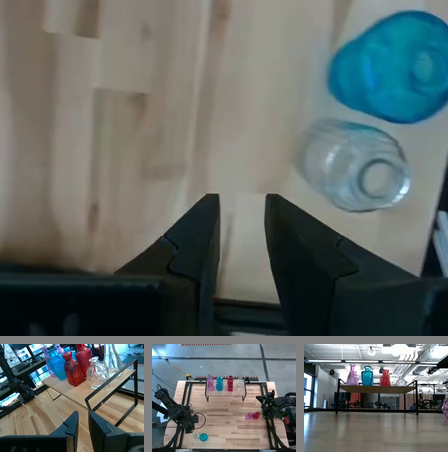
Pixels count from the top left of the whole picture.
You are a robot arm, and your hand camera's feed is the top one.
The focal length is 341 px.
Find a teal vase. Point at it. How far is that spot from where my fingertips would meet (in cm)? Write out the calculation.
Where the fingertips would meet: pixel (247, 210), depth ~ 11.0 cm
Teal vase: pixel (397, 66), depth ~ 20.5 cm
Forward = object depth - fingertip depth = 20.5 - 11.0 = 9.5 cm
Right of the fingertips ~ 10.0 cm
Down from the fingertips ~ -7.0 cm
Total distance = sqrt(forward**2 + right**2 + down**2) = sqrt(9.5**2 + 10.0**2 + (-7.0)**2) = 15.5 cm
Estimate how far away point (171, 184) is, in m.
0.300
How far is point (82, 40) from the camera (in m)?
0.278
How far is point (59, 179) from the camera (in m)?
0.296
